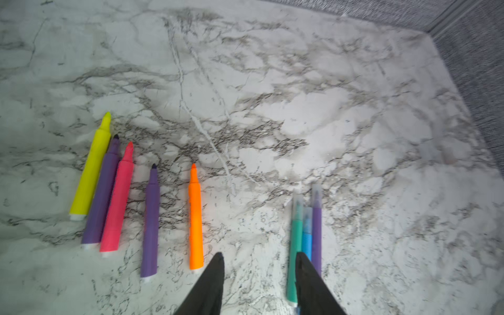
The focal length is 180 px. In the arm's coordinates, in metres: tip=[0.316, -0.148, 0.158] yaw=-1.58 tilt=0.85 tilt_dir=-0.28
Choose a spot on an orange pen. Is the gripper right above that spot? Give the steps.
Orange pen: pixel (195, 188)
Where the gripper would land: (225, 241)
Gap right in the picture ≈ -0.044 m
Gap up in the picture ≈ 0.060 m
Picture right, in the arm's axes = (cos(yaw), sin(yaw)) = (cos(-1.58), sin(-1.58)) = (-0.009, -1.000)
Picture up, in the arm's axes = (-sin(yaw), cos(yaw)) = (1.000, -0.009)
Move = gap right × picture right + gap up × picture up = -0.044 × (-0.009, -1.000) + 0.060 × (1.000, -0.009) = (0.060, 0.043) m
New position = tip + move = (0.316, -0.148) + (0.060, 0.043) = (0.376, -0.105) m
Length of the move = √(0.060² + 0.043²) = 0.074 m
Lined up (within 0.02 m)? 0.074 ≥ 0.02, so no
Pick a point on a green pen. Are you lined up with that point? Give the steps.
Green pen: pixel (296, 230)
Where the gripper would land: (225, 241)
Gap right in the picture ≈ 0.097 m
Gap up in the picture ≈ 0.012 m
Picture right, in the arm's axes = (cos(yaw), sin(yaw)) = (cos(-1.58), sin(-1.58)) = (-0.009, -1.000)
Picture up, in the arm's axes = (-sin(yaw), cos(yaw)) = (1.000, -0.009)
Move = gap right × picture right + gap up × picture up = 0.097 × (-0.009, -1.000) + 0.012 × (1.000, -0.009) = (0.011, -0.097) m
New position = tip + move = (0.316, -0.148) + (0.011, -0.097) = (0.327, -0.245) m
Length of the move = √(0.011² + (-0.097)²) = 0.098 m
Lined up (within 0.02 m)? 0.098 ≥ 0.02, so no
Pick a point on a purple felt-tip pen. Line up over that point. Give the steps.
Purple felt-tip pen: pixel (92, 236)
Where the gripper would land: (225, 241)
Gap right in the picture ≈ -0.140 m
Gap up in the picture ≈ 0.009 m
Picture right, in the arm's axes = (cos(yaw), sin(yaw)) = (cos(-1.58), sin(-1.58)) = (-0.009, -1.000)
Picture up, in the arm's axes = (-sin(yaw), cos(yaw)) = (1.000, -0.009)
Move = gap right × picture right + gap up × picture up = -0.140 × (-0.009, -1.000) + 0.009 × (1.000, -0.009) = (0.010, 0.140) m
New position = tip + move = (0.316, -0.148) + (0.010, 0.140) = (0.326, -0.008) m
Length of the move = √(0.010² + 0.140²) = 0.140 m
Lined up before moving (within 0.02 m)? 0.140 ≥ 0.02, so no
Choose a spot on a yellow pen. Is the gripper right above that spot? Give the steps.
Yellow pen: pixel (84, 193)
Where the gripper would land: (225, 241)
Gap right in the picture ≈ -0.156 m
Gap up in the picture ≈ 0.050 m
Picture right, in the arm's axes = (cos(yaw), sin(yaw)) = (cos(-1.58), sin(-1.58)) = (-0.009, -1.000)
Picture up, in the arm's axes = (-sin(yaw), cos(yaw)) = (1.000, -0.009)
Move = gap right × picture right + gap up × picture up = -0.156 × (-0.009, -1.000) + 0.050 × (1.000, -0.009) = (0.051, 0.156) m
New position = tip + move = (0.316, -0.148) + (0.051, 0.156) = (0.367, 0.008) m
Length of the move = √(0.051² + 0.156²) = 0.164 m
Lined up (within 0.02 m)? 0.164 ≥ 0.02, so no
